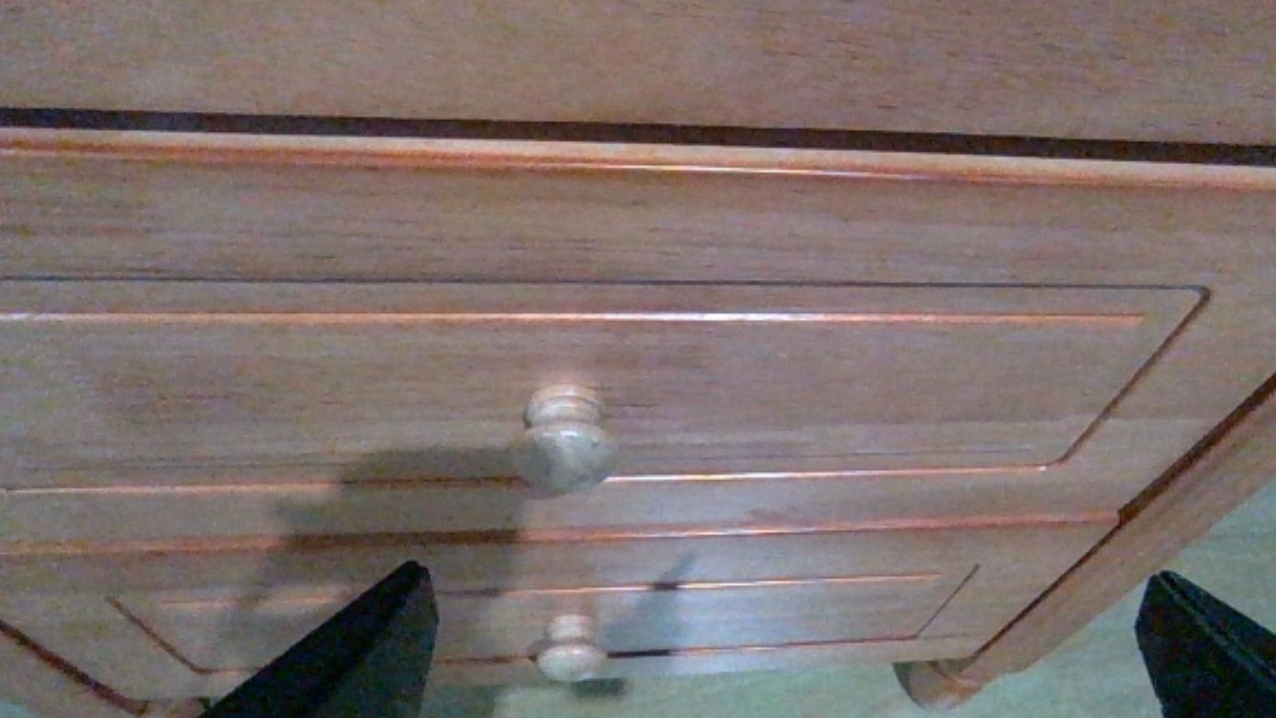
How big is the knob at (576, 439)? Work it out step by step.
Actual size ≈ 2.1 cm
Opposite edges: (517, 439), (610, 439)
Size in the image = 610 - 517 = 93 px
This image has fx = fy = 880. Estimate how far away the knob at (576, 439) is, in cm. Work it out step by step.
Depth = focal length * actual size / size in the image = 880 * 2.1 / 93 = 19.9 cm
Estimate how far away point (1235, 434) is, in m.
0.24
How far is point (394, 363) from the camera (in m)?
0.18
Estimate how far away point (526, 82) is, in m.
0.14
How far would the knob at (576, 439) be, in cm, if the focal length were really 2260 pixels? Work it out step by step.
Depth = focal length * actual size / size in the image = 2260 * 2.1 / 93 = 51.0 cm
